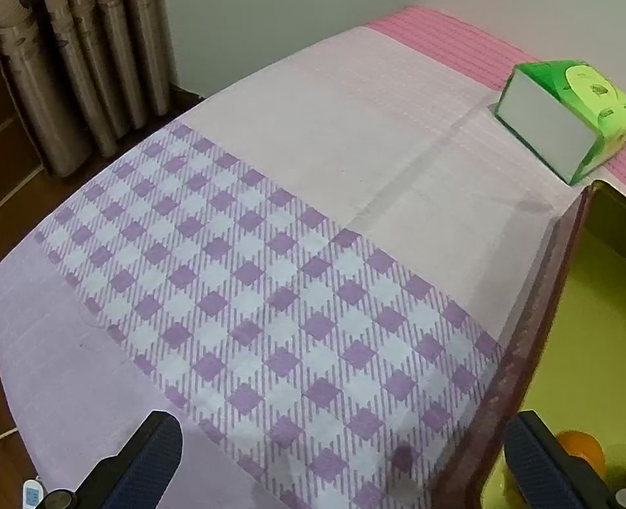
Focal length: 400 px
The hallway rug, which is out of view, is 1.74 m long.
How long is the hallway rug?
The hallway rug is 1.74 m long.
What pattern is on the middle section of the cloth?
It has a checked pattern.
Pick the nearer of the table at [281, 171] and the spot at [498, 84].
Looks like the table at [281, 171].
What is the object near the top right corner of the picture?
It is a boxy green and white packet that looks like a pack of tissues.
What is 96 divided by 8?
96 divided by 8 is 12.
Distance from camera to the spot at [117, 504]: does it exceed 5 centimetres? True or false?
true
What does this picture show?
A gripper is held over a surface covered with a pink, white and purple cloth, with a green and white packet and an open container with a yellow-green inside on the right.
